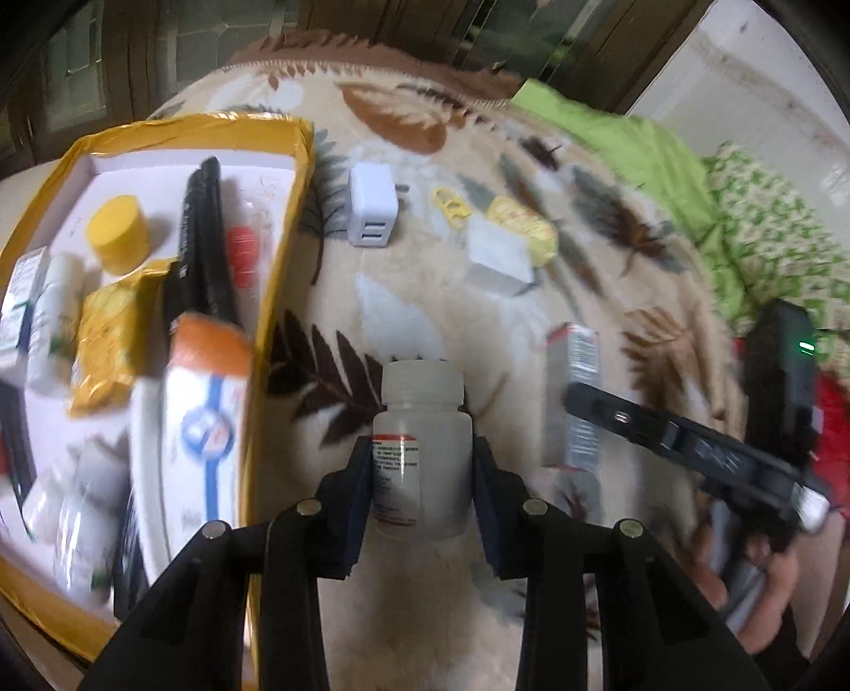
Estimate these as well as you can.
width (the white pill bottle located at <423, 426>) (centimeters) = 3.3
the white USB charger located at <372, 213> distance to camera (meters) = 0.171
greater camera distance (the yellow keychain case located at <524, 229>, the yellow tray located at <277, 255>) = yellow keychain case
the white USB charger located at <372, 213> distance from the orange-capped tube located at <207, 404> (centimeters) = 13.3
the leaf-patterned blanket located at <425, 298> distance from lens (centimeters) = 19.8
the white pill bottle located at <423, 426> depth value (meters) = 0.102
